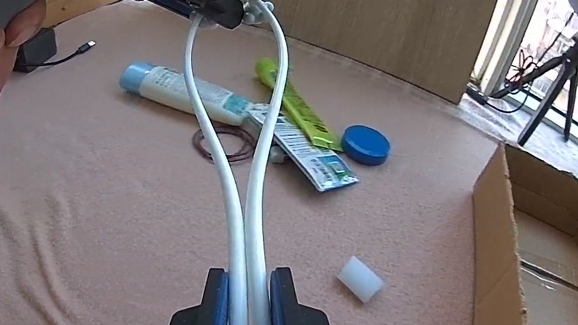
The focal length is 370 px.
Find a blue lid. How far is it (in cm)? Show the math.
Position in the image: (366, 143)
Edge pixels: (341, 137), (389, 153)
Apparent size = √((389 - 341)² + (153 - 137)²) = 51 px
Physical size ≈ 4.9 cm
Distance from the camera = focal length · physical size / apparent size = 370 · 4.9 / 51 = 35.5 cm
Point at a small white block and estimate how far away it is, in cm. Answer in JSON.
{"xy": [358, 277], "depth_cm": 23.2}
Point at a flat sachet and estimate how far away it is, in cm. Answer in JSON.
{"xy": [308, 153], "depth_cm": 31.1}
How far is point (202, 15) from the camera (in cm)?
17.5
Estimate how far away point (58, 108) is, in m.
0.349
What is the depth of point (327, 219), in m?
0.281
